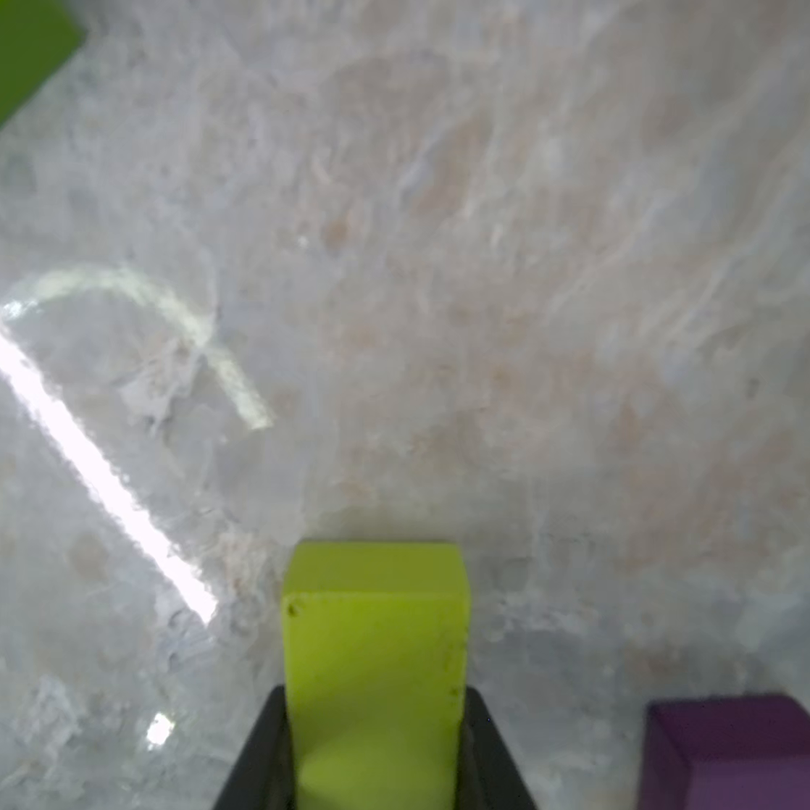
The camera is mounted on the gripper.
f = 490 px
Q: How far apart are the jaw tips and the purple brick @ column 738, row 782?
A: That's about 0.066 meters.
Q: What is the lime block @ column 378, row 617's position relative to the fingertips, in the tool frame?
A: To get to the lime block @ column 378, row 617: 0.001 meters to the left, 0.030 meters up and 0.006 meters back.
